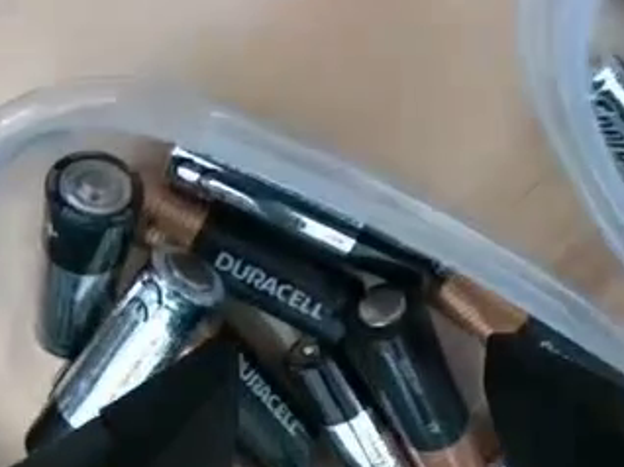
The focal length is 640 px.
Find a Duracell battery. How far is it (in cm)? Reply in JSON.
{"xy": [303, 291], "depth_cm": 12.3}
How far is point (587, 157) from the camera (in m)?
0.121
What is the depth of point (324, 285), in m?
0.124
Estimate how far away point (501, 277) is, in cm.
12.5
